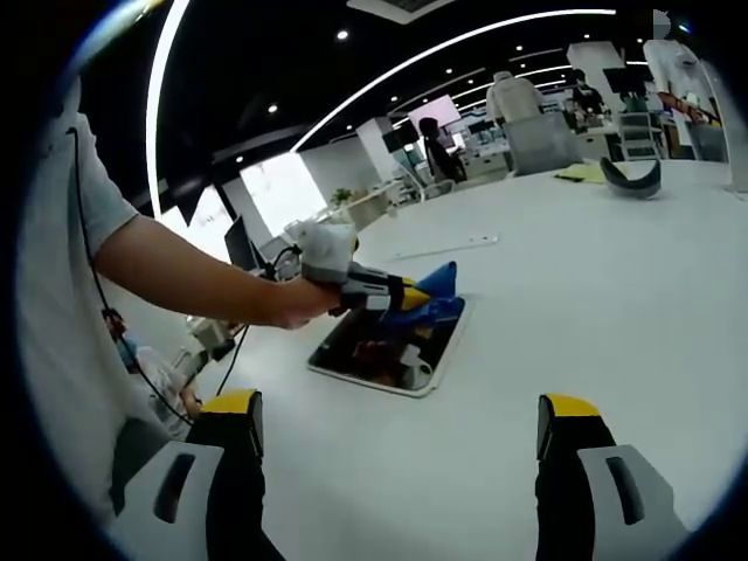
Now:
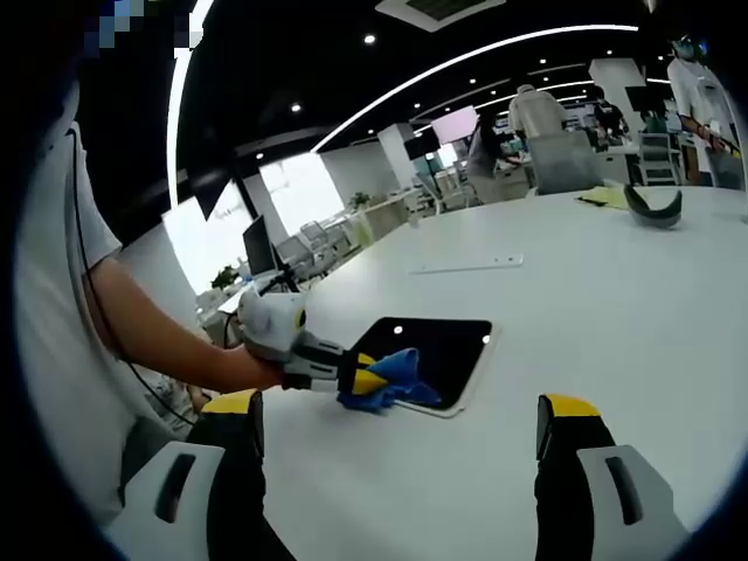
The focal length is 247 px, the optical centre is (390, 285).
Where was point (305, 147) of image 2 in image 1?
[285, 147]
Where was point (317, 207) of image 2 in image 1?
[299, 207]
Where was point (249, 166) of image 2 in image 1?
[229, 170]
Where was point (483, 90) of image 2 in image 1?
[459, 80]
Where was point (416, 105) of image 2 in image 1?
[393, 98]
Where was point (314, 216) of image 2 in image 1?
[297, 216]
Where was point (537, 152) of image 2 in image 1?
[514, 135]
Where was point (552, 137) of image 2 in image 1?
[529, 119]
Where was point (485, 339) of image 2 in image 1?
[459, 316]
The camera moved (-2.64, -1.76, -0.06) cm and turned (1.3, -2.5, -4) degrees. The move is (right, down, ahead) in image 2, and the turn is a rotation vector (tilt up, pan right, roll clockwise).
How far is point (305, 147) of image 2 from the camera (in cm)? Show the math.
Match in image 1: (285, 147)
Lens distortion: too large to triangulate
Estimated depth: about 454.9 cm
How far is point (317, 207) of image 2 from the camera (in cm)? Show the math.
Match in image 1: (299, 207)
Lens distortion: small
With the camera's turn undone = (299, 207) rotated by (-1.3, 2.5, 4) degrees = (317, 209)
Disparity in y = 209 - 207 = 2 px, too small to triangulate
Estimated depth: about 484.9 cm
